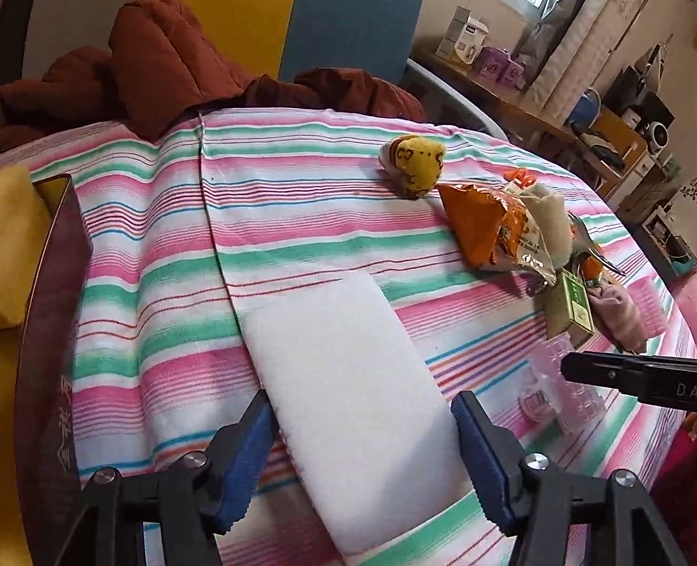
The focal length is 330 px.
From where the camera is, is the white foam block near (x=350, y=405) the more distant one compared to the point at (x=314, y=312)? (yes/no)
No.
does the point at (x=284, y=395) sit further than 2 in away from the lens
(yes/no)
Yes.
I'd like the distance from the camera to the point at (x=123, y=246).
Around 180 mm.
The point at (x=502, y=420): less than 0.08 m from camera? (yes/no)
No.
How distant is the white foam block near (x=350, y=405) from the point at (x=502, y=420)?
My estimate is 126 mm.
